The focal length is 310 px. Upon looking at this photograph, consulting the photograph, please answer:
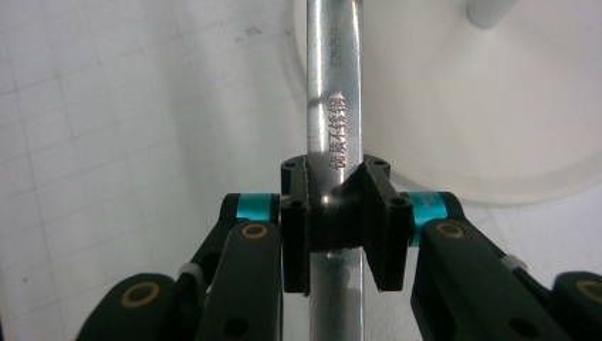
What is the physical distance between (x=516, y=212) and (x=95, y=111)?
0.750ft

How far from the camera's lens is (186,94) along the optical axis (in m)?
0.170

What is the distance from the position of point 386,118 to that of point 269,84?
6.7cm

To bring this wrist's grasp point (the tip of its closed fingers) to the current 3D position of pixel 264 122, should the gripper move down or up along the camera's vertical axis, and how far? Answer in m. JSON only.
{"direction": "up", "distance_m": 0.032}

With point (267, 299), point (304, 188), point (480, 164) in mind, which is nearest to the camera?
point (267, 299)

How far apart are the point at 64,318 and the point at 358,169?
0.155 m

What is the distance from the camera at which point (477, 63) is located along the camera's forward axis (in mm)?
161

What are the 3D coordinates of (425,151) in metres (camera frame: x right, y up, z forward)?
(0.061, 0.009, 0.151)

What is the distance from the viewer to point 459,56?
16.2cm

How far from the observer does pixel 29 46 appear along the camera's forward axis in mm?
176

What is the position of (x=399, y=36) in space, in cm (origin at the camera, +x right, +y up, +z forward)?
(5.3, 7.2, 16.5)

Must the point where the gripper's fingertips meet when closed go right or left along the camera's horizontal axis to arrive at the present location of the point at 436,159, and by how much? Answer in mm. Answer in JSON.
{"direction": "right", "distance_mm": 57}

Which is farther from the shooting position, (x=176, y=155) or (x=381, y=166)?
(x=176, y=155)

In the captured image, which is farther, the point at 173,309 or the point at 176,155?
the point at 176,155

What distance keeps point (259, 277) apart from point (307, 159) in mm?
57

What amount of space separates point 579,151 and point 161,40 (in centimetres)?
22.9

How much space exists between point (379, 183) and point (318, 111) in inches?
1.33

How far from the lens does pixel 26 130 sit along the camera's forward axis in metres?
0.165

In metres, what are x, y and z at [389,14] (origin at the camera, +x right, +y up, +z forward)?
(0.049, 0.085, 0.168)

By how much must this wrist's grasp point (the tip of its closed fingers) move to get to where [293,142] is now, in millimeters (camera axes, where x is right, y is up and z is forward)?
(-13, 21, 52)

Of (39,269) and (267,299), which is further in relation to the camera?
(39,269)

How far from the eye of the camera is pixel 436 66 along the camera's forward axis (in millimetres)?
161

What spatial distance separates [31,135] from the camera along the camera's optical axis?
165 mm

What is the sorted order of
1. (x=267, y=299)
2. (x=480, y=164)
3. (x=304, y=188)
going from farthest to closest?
(x=480, y=164)
(x=304, y=188)
(x=267, y=299)

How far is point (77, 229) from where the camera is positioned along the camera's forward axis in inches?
6.06

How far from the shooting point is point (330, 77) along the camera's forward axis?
0.102 metres

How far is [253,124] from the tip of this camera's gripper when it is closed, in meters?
0.071
